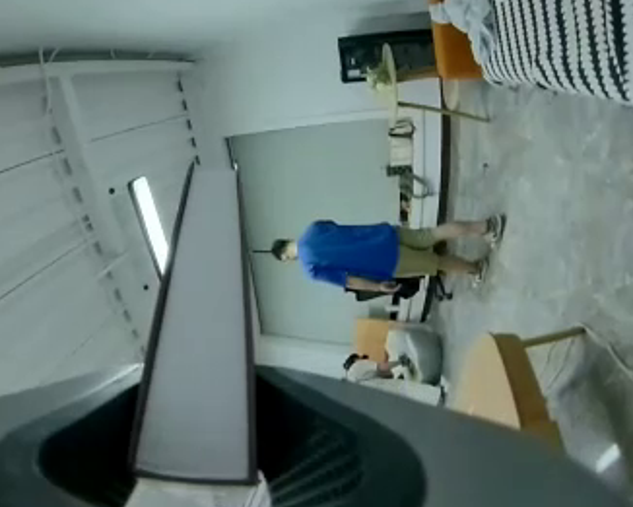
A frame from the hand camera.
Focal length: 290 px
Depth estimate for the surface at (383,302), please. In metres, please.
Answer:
3.97
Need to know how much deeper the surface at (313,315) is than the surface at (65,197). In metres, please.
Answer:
2.92
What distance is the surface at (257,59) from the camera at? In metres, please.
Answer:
2.53
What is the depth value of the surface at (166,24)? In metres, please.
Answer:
1.42
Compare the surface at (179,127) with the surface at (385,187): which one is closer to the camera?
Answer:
surface at (179,127)
